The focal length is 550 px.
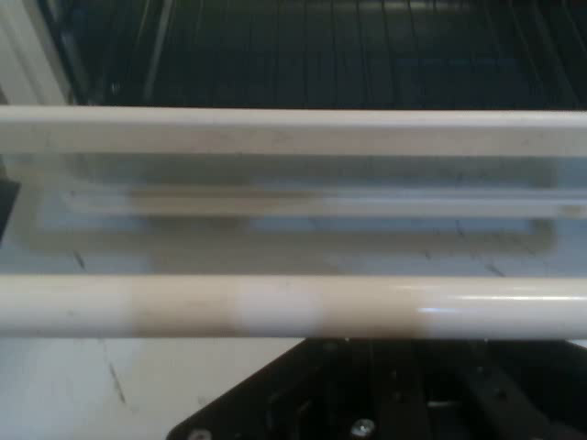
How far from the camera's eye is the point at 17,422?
12.85 inches

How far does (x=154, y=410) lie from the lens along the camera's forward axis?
1.092 feet

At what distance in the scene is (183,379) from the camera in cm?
34.4

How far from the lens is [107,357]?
1.152 ft

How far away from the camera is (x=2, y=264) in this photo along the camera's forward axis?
1.238 ft

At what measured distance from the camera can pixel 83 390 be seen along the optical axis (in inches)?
13.33
